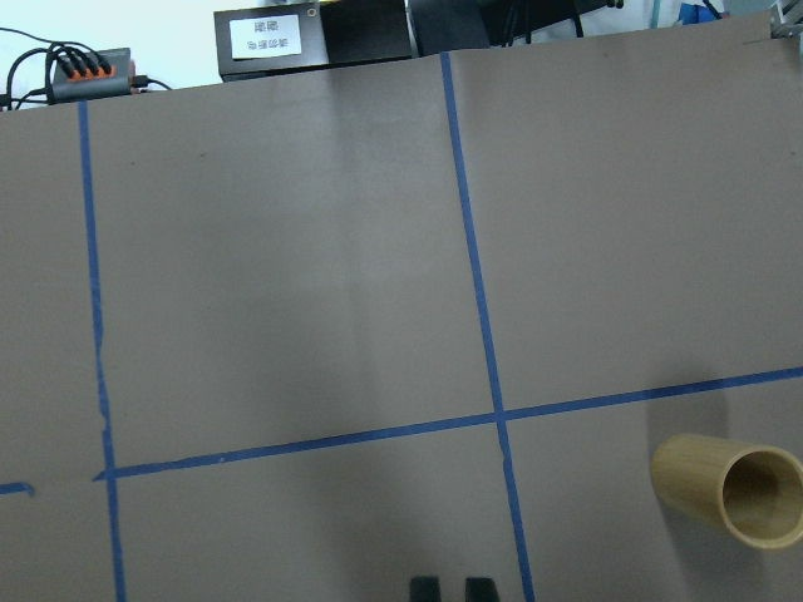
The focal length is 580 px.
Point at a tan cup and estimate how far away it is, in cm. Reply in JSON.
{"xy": [743, 488], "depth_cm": 55.6}
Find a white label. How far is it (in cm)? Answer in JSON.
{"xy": [269, 36], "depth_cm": 68.3}
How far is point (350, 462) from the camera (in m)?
0.590
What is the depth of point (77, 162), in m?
0.622
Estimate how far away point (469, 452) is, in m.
0.594
